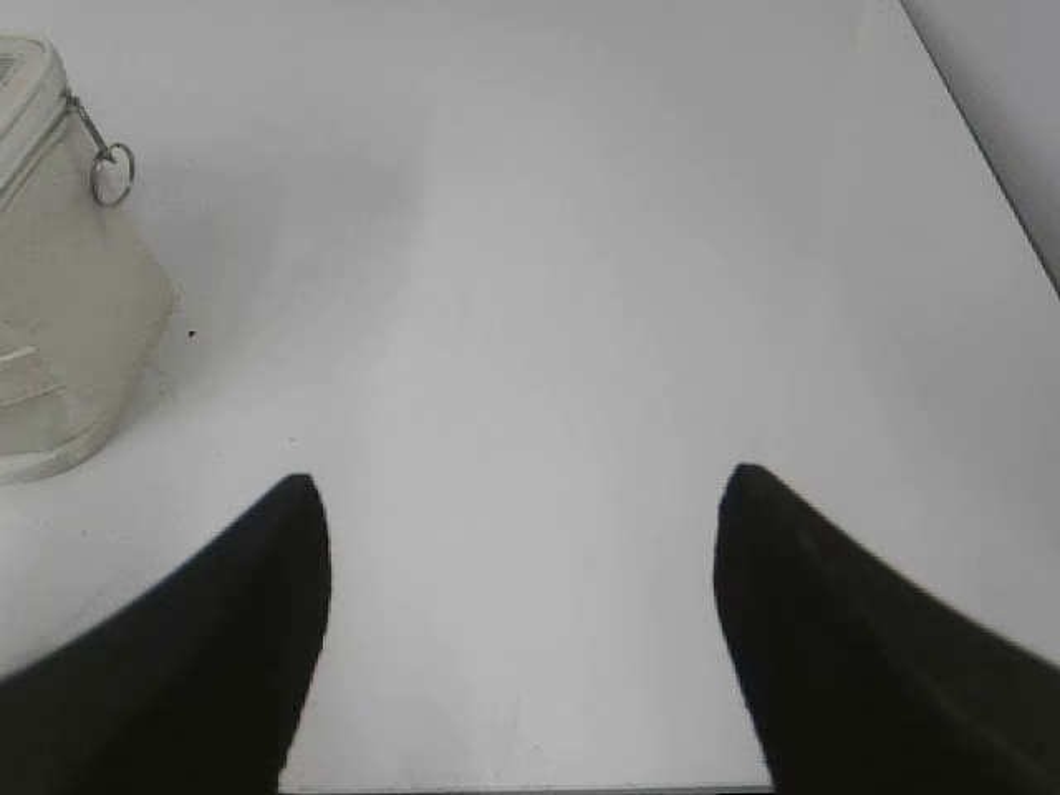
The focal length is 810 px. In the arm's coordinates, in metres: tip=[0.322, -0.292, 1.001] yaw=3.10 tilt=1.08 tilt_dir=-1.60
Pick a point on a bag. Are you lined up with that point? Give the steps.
Bag: pixel (65, 315)
Going straight down, the gripper lands: below the image
Error right in the image ≈ -0.187 m
Error up in the image ≈ 0.170 m
Image right, in the arm's axes = (cos(yaw), sin(yaw)) = (cos(3.10), sin(3.10)) = (-0.999, 0.042)
Image up, in the arm's axes = (-sin(yaw), cos(yaw)) = (-0.042, -0.999)
Move = error right × image right + error up × image up = -0.187 × (-0.999, 0.042) + 0.170 × (-0.042, -0.999) = (0.180, -0.178) m
Goal = tip + move = (0.322, -0.292) + (0.180, -0.178) = (0.502, -0.470) m
Distance to move = √(0.180² + (-0.178)²) = 0.253 m
Lined up (within 0.02 m)? 0.253 ≥ 0.02, so no
